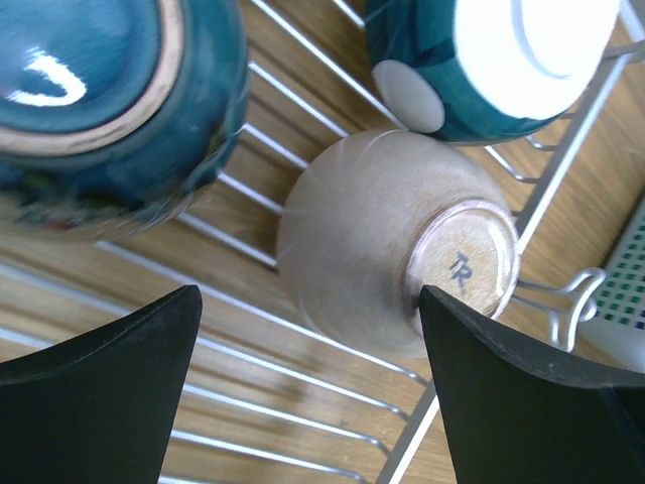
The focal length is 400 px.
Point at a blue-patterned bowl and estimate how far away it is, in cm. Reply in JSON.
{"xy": [469, 71], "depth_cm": 15.4}
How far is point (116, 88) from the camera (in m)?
0.090
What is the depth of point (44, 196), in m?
0.098
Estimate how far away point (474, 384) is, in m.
0.096
